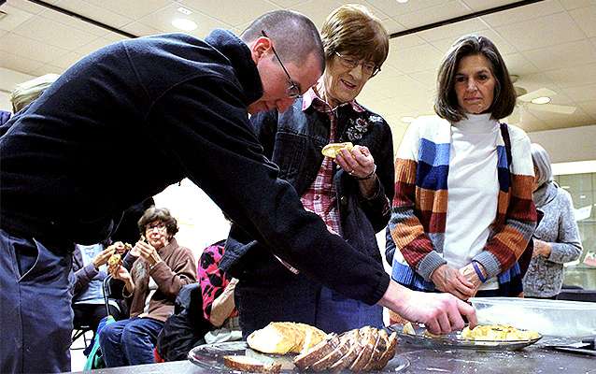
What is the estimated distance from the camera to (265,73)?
3.51ft

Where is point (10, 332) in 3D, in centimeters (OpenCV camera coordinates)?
(-58, 29, 117)

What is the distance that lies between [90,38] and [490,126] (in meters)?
4.55

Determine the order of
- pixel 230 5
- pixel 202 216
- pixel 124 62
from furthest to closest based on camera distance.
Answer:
pixel 202 216 > pixel 230 5 > pixel 124 62

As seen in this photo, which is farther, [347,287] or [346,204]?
[346,204]

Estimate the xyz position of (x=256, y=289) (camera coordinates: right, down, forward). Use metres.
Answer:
(-0.09, 0.22, 1.25)

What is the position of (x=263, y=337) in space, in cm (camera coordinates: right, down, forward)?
(-5, 22, 85)

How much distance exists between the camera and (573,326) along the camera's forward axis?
1.18 m

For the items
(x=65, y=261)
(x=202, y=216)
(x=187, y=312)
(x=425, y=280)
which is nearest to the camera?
(x=65, y=261)

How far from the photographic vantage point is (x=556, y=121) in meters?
7.59

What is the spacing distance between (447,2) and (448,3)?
0.08 feet

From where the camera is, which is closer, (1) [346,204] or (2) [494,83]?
(1) [346,204]

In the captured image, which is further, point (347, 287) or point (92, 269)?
point (92, 269)

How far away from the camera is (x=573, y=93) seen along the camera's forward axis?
21.4ft

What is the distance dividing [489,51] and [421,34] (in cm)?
359

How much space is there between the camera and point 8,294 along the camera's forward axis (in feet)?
3.84

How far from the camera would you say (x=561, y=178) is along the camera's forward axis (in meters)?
8.27

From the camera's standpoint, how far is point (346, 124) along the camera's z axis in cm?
143

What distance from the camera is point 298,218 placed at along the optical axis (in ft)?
2.83

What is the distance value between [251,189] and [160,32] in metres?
4.72

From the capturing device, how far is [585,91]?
6.46 meters

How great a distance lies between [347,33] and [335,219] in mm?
440

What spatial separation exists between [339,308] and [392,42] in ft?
14.4
